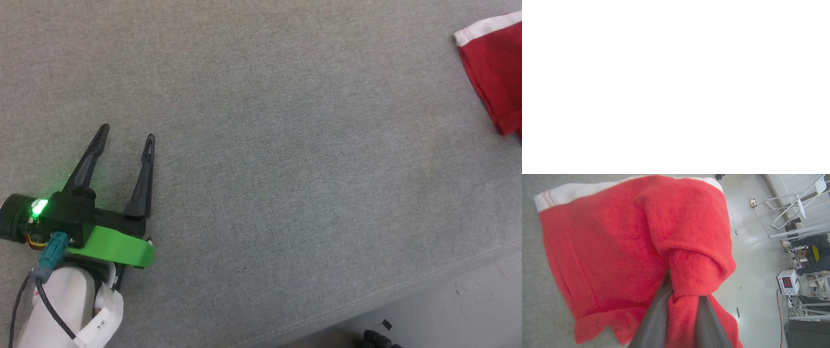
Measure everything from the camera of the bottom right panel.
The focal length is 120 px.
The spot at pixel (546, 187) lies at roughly 4.3 inches from the camera.
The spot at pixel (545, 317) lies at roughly 3.6 inches from the camera.
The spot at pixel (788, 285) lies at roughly 75.0 inches from the camera.
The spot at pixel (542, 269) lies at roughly 3.8 inches from the camera.
